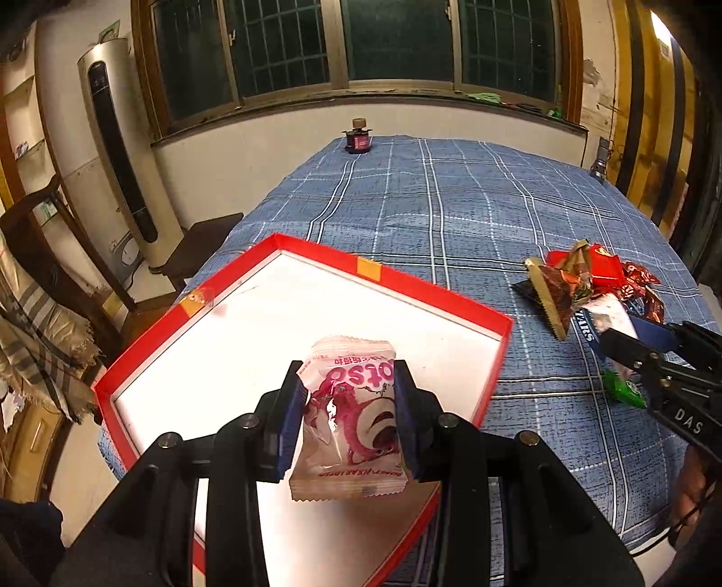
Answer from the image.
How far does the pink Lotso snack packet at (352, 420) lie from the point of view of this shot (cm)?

9.4 centimetres

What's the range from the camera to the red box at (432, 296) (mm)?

234 millimetres

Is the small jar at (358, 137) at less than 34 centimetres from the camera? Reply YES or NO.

NO

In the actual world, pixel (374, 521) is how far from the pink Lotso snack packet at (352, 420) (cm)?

9.5 centimetres

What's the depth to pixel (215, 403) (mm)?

189 millimetres

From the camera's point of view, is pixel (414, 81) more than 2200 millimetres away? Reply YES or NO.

NO

